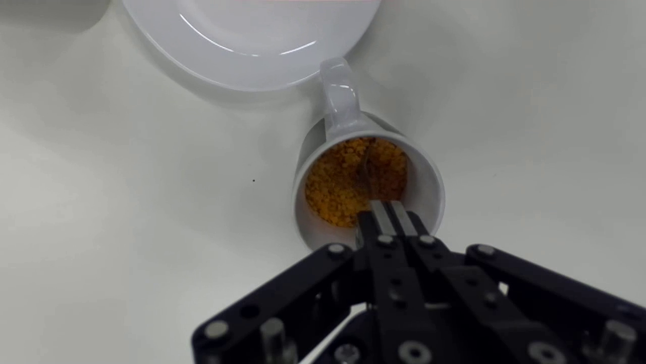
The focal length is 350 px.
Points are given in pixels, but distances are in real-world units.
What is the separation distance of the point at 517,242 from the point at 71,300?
0.428 metres

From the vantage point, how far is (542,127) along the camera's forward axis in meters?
0.288

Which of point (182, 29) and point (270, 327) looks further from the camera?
point (182, 29)

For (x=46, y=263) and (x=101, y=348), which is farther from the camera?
(x=101, y=348)

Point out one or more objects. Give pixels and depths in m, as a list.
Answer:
- thin spoon [371, 179]: 0.251 m

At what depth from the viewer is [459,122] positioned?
0.938 feet

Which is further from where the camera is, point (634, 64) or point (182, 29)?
point (634, 64)

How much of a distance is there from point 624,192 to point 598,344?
29.5cm

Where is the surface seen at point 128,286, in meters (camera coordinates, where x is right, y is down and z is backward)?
(-0.181, 0.101, -0.331)

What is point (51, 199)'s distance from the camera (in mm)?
301

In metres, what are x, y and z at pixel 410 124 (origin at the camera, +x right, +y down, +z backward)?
(0.077, -0.047, -0.286)

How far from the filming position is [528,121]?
0.286 m

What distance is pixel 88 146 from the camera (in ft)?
0.941

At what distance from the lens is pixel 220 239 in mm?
316

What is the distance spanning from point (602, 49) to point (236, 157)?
30.2cm

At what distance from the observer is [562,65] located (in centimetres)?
27.3

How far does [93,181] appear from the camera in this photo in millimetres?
296

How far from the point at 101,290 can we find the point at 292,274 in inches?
12.23
